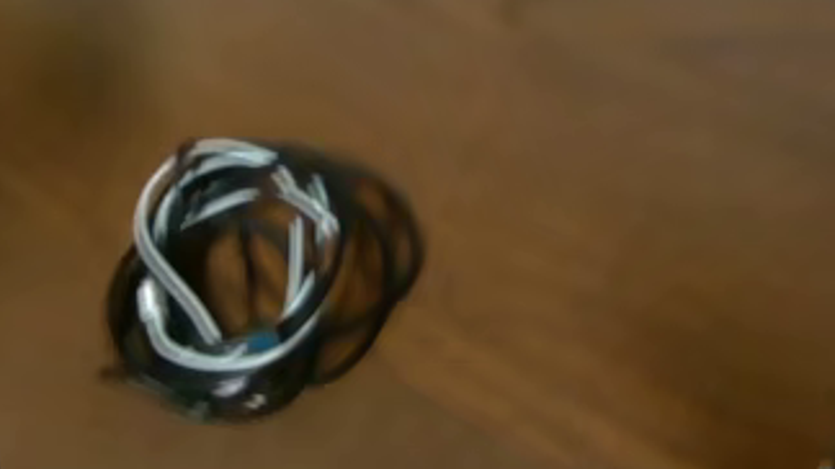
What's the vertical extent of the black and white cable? Roughly 4.3 cm
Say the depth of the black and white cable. Roughly 37.4 cm
